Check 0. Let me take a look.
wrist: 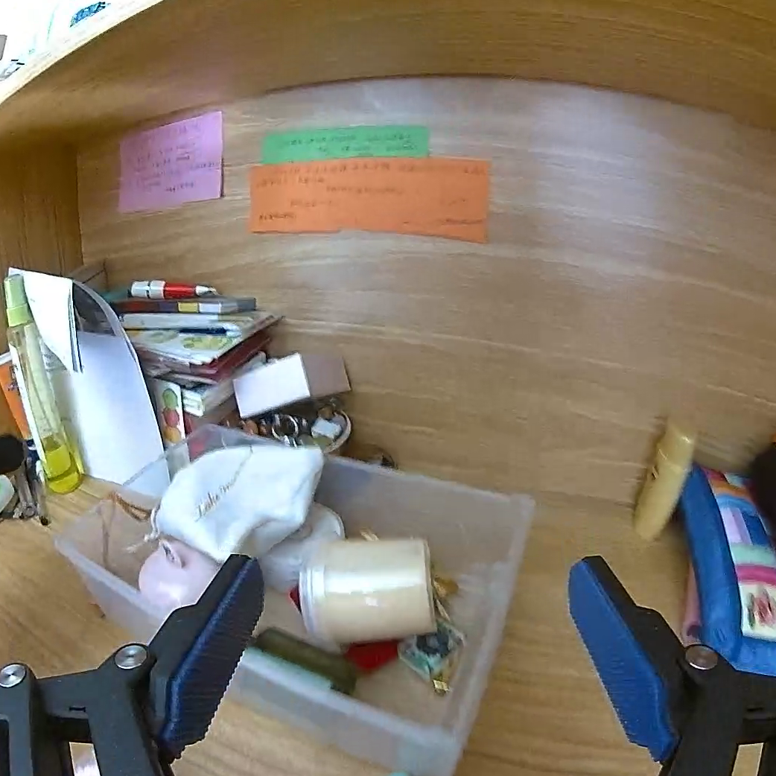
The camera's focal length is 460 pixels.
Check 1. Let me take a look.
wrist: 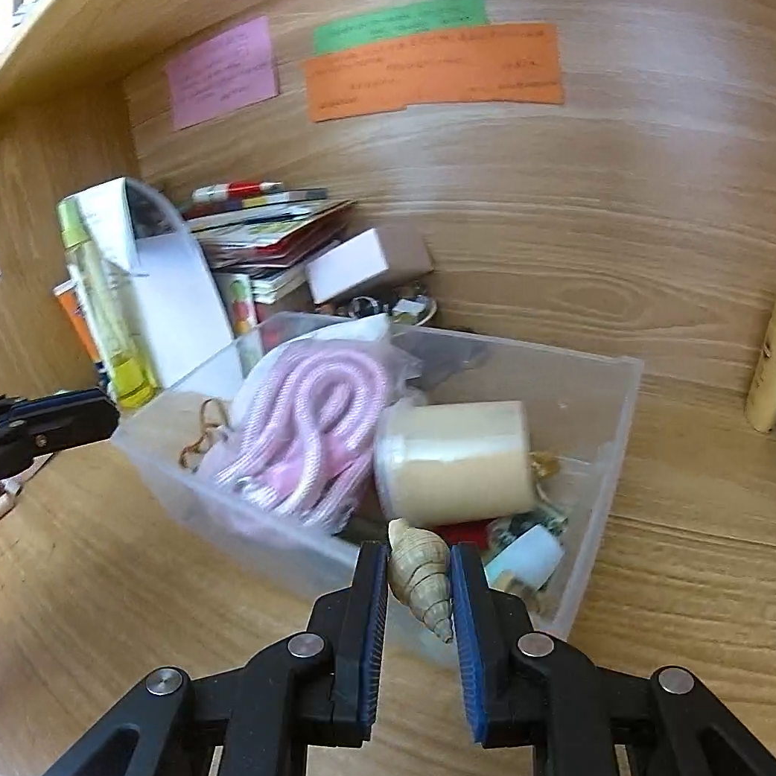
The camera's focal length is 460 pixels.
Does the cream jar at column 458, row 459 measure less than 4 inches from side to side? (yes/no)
yes

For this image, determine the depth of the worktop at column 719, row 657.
roughly 6.4 inches

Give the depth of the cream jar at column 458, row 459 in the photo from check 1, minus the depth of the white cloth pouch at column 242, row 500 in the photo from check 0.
-3.2 inches

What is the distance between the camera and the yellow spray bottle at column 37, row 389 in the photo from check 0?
roughly 12.2 inches

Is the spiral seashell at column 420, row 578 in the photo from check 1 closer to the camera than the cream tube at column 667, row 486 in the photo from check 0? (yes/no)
yes

